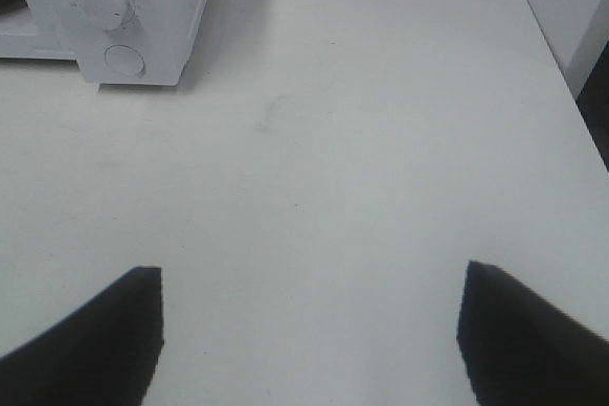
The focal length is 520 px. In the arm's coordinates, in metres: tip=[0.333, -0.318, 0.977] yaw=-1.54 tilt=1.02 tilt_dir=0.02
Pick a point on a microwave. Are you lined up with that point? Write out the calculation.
Microwave: pixel (108, 3)
Spot straight below the gripper: below the picture
Offset right in the picture ≈ -0.157 m
Offset up in the picture ≈ 0.323 m
Picture right, in the arm's axes = (cos(yaw), sin(yaw)) = (cos(-1.54), sin(-1.54)) = (0.031, -1.000)
Picture up, in the arm's axes = (-sin(yaw), cos(yaw)) = (1.000, 0.031)
Move = offset right * picture right + offset up * picture up = -0.157 * (0.031, -1.000) + 0.323 * (1.000, 0.031) = (0.318, 0.167) m
New position = tip + move = (0.333, -0.318) + (0.318, 0.167) = (0.651, -0.151) m
Distance to move = sqrt(0.318^2 + 0.167^2) = 0.359 m
Lined up (within 0.02 m)? 0.359 >= 0.02, so no
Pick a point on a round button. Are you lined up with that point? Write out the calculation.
Round button: pixel (125, 59)
Spot straight below the gripper: below the picture
Offset right in the picture ≈ -0.162 m
Offset up in the picture ≈ 0.334 m
Picture right, in the arm's axes = (cos(yaw), sin(yaw)) = (cos(-1.54), sin(-1.54)) = (0.031, -1.000)
Picture up, in the arm's axes = (-sin(yaw), cos(yaw)) = (1.000, 0.031)
Move = offset right * picture right + offset up * picture up = -0.162 * (0.031, -1.000) + 0.334 * (1.000, 0.031) = (0.329, 0.172) m
New position = tip + move = (0.333, -0.318) + (0.329, 0.172) = (0.662, -0.146) m
Distance to move = sqrt(0.329^2 + 0.172^2) = 0.371 m
Lined up (within 0.02 m)? 0.371 >= 0.02, so no
